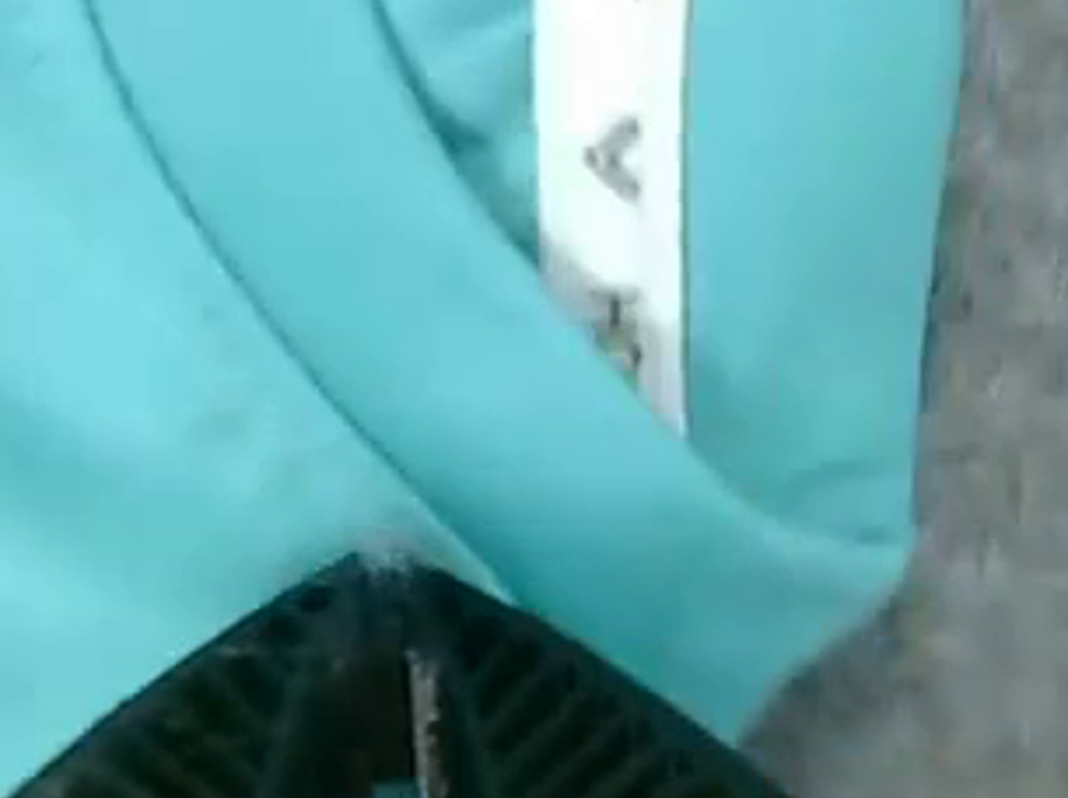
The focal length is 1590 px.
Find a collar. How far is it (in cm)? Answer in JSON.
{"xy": [229, 169], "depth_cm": 13.5}
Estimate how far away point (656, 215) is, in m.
0.138
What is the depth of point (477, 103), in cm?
13.6
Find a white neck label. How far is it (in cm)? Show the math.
Pixel: (618, 64)
Opposite edges: (532, 65), (686, 67)
Span in the image = √((686 − 532)² + (67 − 65)²) = 154 px
Actual span ≈ 1.3 cm
Depth = focal length × actual span ÷ span in the image = 1590 × 1.3 ÷ 154 = 13.4 cm
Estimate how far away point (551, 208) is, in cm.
13.7
